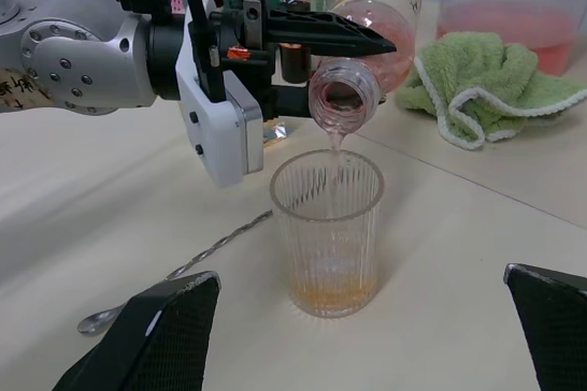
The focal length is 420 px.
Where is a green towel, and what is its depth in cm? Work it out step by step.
Location: (484, 87)
Opposite edges: (421, 51), (532, 124)
Size in the image = √((532 − 421)² + (124 − 51)²) = 133 px
Physical size ≈ 13.7 cm
Depth = focal length × physical size ÷ size in the image = 420 × 13.7 ÷ 133 = 43.3 cm
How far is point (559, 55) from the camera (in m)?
0.487
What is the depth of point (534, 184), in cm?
37.8
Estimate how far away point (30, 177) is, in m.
0.409
